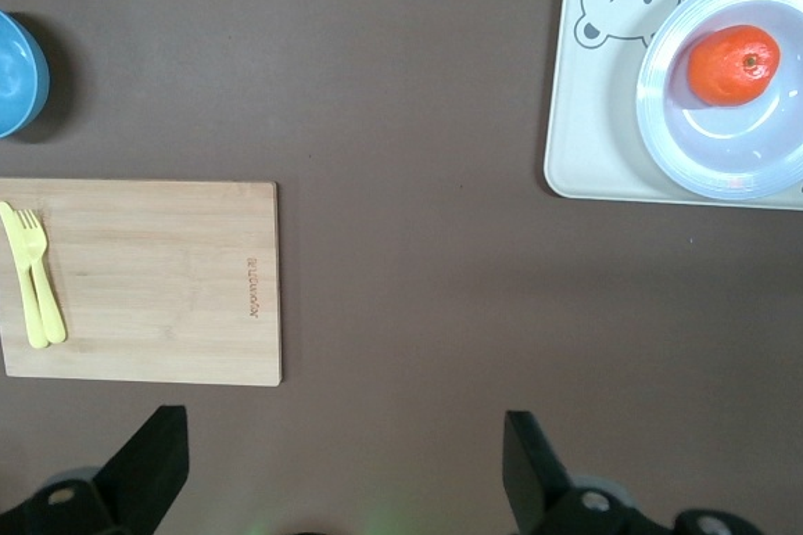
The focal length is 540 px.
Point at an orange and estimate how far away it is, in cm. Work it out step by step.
Position in the image: (731, 65)
Endpoints: (719, 30), (748, 101)
Span in pixels = √((748 − 719)² + (101 − 30)²) = 77 px
Real span ≈ 7.4 cm
Distance = focal length × real span ÷ span in pixels = 540 × 7.4 ÷ 77 = 51.9 cm
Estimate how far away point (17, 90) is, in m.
0.56
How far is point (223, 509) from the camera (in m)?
0.69
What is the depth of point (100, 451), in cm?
67.0
